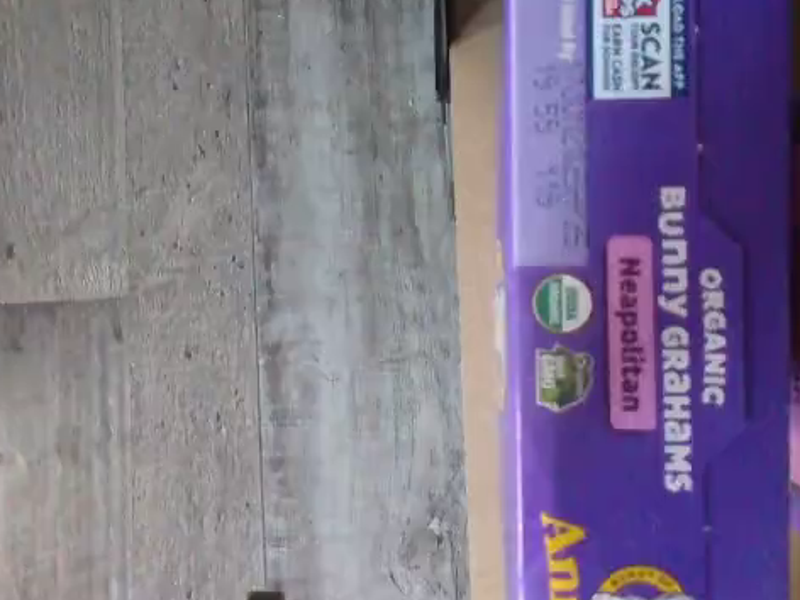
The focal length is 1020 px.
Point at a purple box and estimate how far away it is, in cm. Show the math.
Pixel: (644, 163)
Opposite edges: (504, 265), (788, 265)
Apparent size = 788 - 504 = 284 px
Actual size: about 4.6 cm
Depth = focal length * actual size / apparent size = 1020 * 4.6 / 284 = 16.5 cm
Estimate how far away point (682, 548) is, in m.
0.166
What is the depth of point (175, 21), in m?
0.461
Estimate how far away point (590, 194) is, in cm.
17.0
